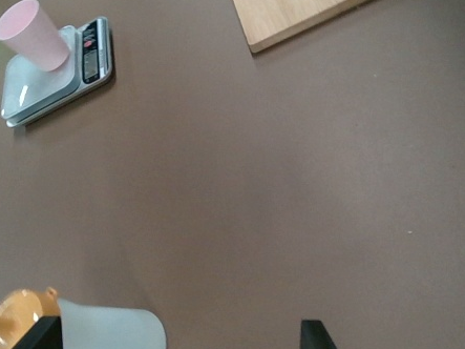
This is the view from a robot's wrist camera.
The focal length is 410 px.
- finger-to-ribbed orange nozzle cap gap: 0.178 metres
